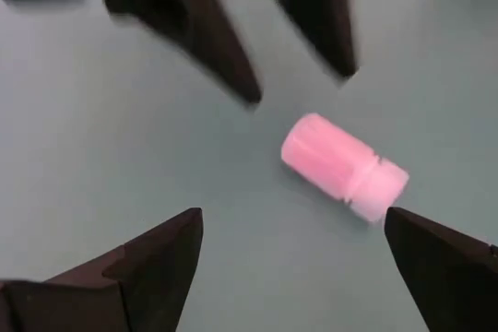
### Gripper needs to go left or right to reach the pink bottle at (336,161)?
right

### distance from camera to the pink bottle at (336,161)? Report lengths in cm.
15.5 cm

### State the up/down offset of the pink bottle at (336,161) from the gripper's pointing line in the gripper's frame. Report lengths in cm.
up 0.4 cm

